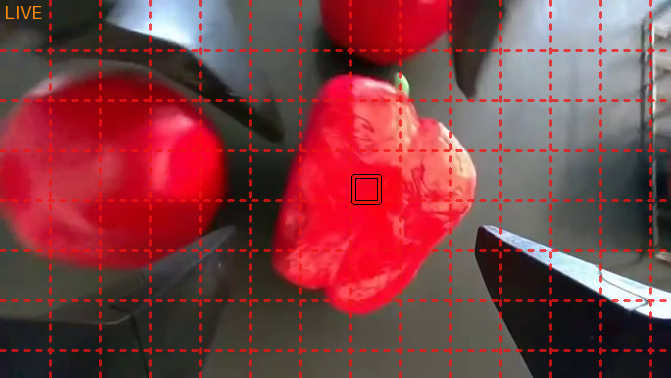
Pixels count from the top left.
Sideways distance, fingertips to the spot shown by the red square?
0.2 centimetres left to line up with the spot shown by the red square.
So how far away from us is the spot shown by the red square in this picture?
Roughly 9.7 centimetres from the viewpoint.
